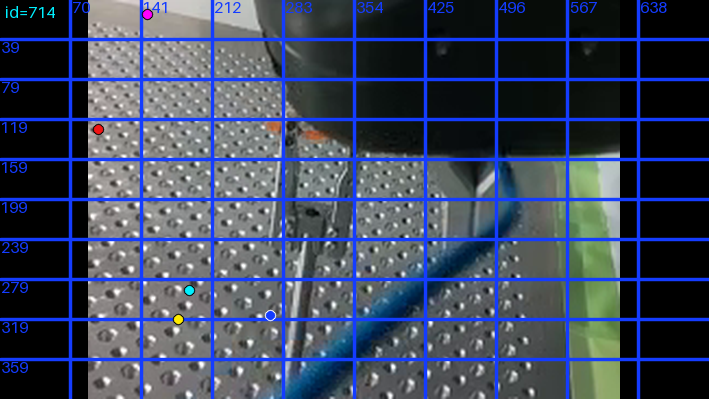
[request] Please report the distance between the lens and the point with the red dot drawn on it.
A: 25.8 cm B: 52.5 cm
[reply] B
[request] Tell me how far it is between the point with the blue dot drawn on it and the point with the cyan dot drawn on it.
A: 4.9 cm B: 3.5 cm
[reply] A
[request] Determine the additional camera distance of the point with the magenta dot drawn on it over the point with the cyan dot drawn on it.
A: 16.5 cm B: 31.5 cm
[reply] B
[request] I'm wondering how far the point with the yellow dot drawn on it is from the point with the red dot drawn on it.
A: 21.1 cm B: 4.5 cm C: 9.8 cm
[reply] A
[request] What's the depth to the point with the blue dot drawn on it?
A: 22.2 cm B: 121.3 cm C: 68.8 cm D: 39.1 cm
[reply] D
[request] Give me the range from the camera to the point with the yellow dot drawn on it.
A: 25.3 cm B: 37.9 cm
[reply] B
